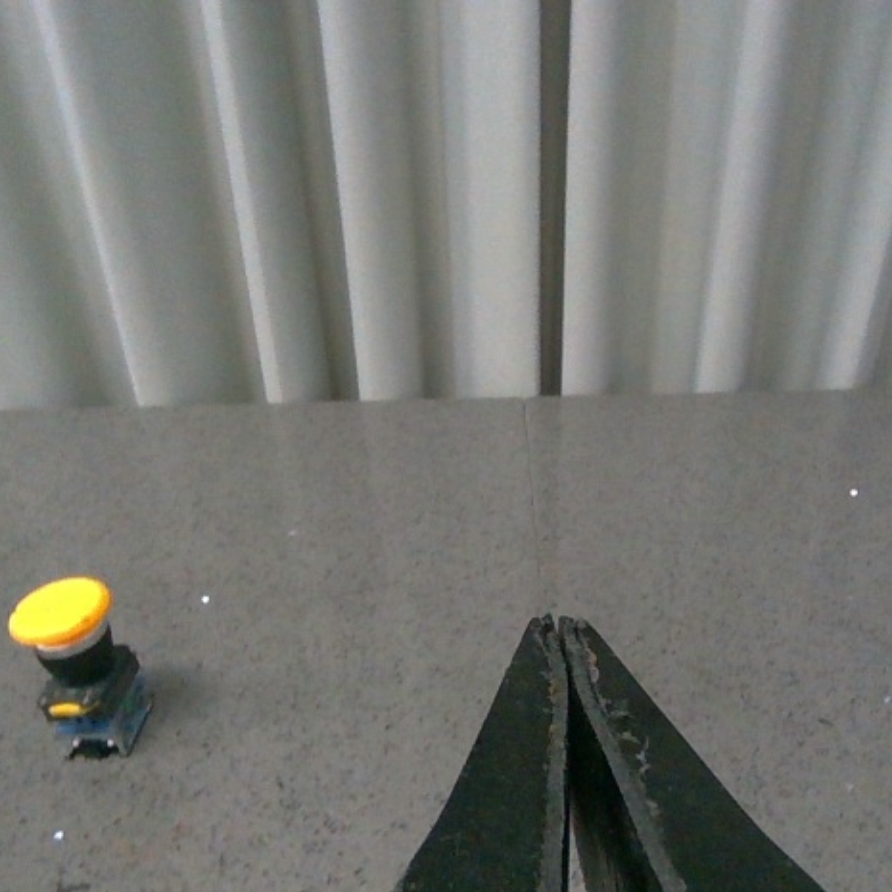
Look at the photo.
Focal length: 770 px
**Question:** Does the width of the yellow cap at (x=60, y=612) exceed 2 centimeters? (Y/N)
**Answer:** Y

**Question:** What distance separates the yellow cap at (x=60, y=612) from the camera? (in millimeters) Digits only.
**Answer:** 307

